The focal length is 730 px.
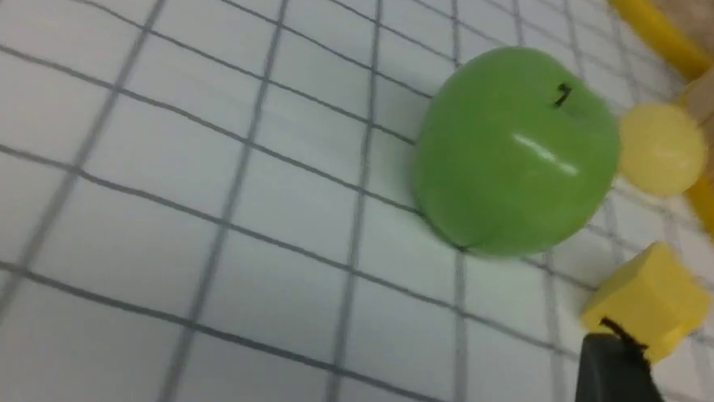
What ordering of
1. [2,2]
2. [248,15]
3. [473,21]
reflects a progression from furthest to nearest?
[473,21] → [248,15] → [2,2]

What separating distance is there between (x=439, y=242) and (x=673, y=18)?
350 millimetres

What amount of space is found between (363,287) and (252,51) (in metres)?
0.112

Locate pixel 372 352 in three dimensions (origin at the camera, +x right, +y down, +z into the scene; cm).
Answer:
(0.5, 4.9, 23.8)

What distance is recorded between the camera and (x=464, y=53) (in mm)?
385

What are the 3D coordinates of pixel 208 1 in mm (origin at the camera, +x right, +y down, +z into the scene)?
(-61, -82, 307)

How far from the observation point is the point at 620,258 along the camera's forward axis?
34.8 centimetres

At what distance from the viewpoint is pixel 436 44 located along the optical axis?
1.231 ft

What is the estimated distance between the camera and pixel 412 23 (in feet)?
1.236

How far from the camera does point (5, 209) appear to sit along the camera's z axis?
20.6cm

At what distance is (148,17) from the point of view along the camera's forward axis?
0.930 feet

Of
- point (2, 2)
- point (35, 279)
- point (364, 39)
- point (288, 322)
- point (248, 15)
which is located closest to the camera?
point (35, 279)

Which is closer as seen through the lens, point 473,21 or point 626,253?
point 626,253

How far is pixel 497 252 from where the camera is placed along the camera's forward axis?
0.279 meters

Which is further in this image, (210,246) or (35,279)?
(210,246)

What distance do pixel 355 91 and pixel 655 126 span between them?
0.574 feet

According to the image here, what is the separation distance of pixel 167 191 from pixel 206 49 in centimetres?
7.6

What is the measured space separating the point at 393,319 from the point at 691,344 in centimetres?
17.5

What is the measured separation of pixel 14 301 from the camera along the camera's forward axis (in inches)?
7.54

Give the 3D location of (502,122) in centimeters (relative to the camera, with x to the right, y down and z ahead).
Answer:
(5.0, -2.7, 24.8)

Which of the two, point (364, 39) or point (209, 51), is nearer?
point (209, 51)

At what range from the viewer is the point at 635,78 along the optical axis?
1.573 ft

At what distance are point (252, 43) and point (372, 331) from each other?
13.3 centimetres
